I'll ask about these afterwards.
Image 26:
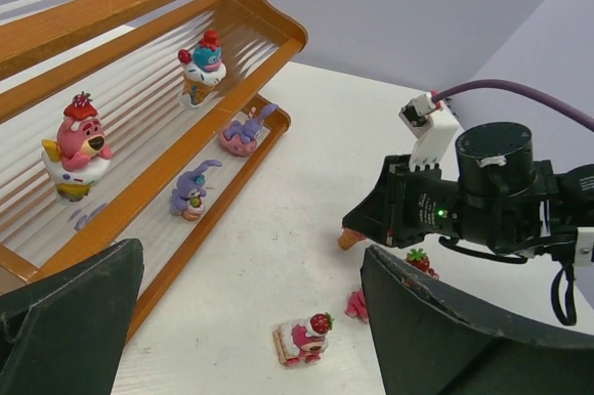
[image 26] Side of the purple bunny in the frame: left.
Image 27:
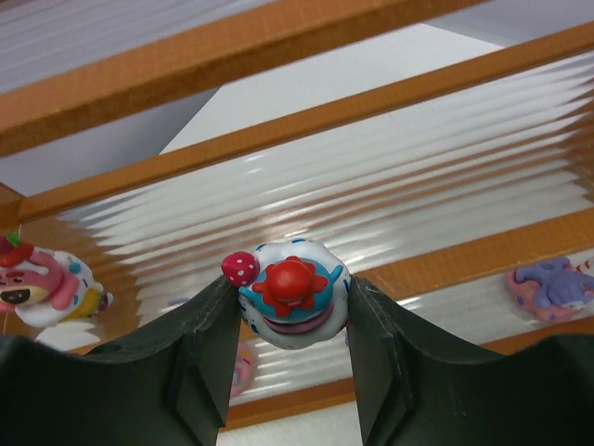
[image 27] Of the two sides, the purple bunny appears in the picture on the right.
